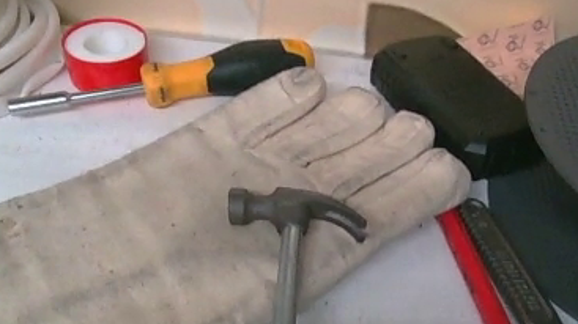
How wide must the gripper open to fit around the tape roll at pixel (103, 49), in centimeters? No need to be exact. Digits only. 5
